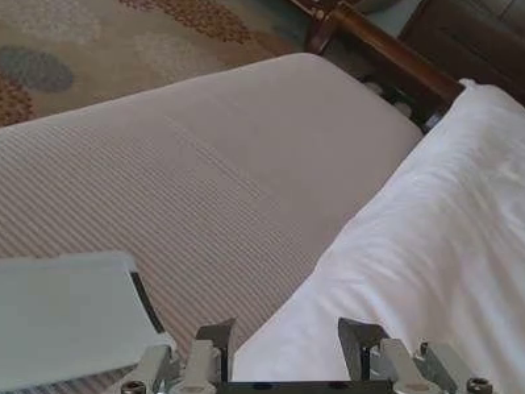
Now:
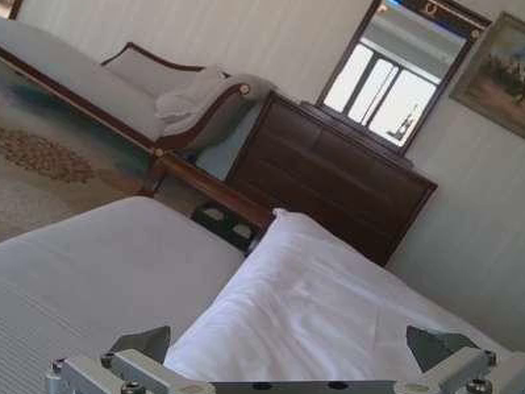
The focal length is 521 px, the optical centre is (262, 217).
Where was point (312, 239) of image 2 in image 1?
[514, 115]
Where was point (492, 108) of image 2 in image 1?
out of view
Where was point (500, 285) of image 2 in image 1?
out of view
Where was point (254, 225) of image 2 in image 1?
[435, 99]
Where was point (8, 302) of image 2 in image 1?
[179, 147]
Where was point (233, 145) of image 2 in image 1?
[402, 11]
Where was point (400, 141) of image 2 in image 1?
out of view
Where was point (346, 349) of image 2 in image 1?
out of view
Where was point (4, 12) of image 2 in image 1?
out of view
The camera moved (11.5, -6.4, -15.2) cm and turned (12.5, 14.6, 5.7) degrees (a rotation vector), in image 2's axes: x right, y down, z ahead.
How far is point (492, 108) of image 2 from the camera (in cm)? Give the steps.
Match in image 1: out of view, so can't triangulate
Depth ≈ 331.7 cm
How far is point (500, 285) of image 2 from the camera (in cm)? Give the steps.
Match in image 1: out of view, so can't triangulate
Depth ≈ 350.8 cm
